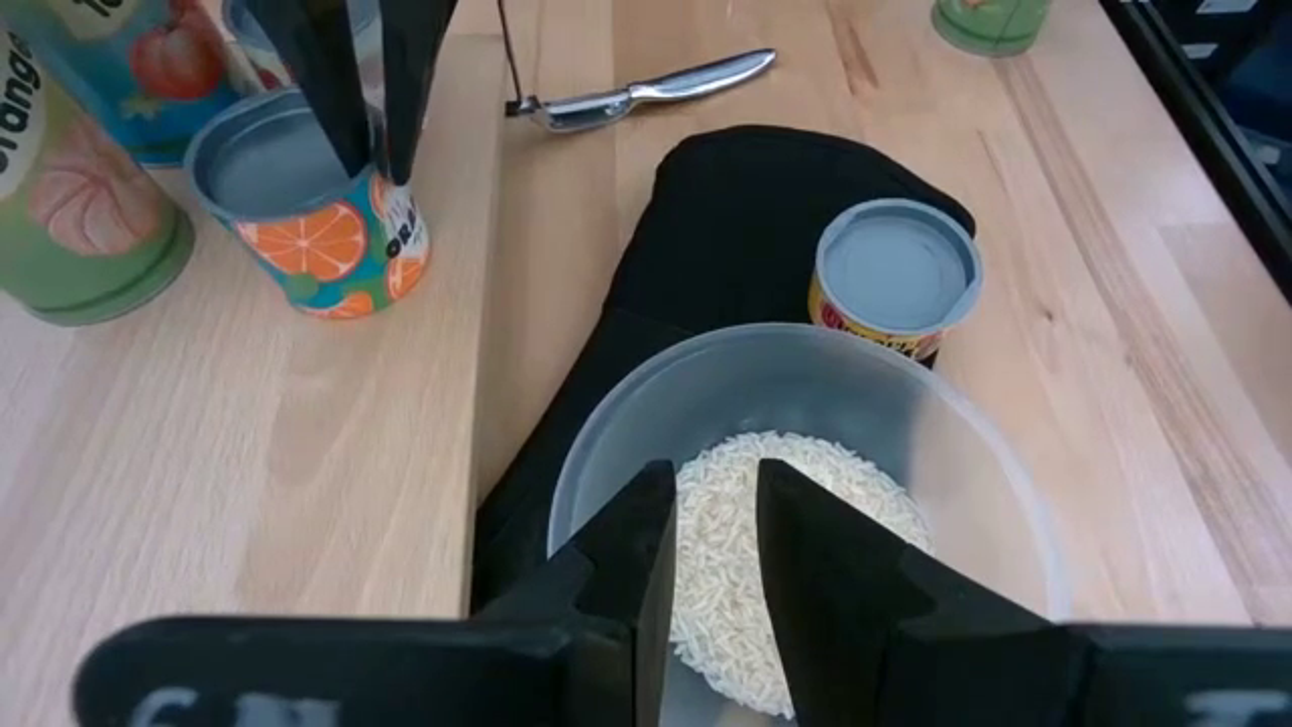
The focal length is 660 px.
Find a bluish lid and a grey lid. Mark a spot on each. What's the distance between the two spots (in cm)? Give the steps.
Bluish lid: pixel (263, 164), depth ~ 22.5 cm
Grey lid: pixel (899, 265), depth ~ 26.9 cm
Gap in the image plane ~ 23.9 cm
Depth gap = 26.9 - 22.5 = 4.4 cm
Total distance = sqrt(gap in the image plane**2 + depth gap**2) = sqrt(23.9**2 + 4.4**2) = 24.3 cm
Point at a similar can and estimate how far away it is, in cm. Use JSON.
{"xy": [330, 225], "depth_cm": 21.7}
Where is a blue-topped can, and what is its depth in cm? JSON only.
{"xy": [132, 51], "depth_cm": 25.0}
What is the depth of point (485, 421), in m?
0.282
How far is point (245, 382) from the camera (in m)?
0.242
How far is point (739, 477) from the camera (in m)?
0.246
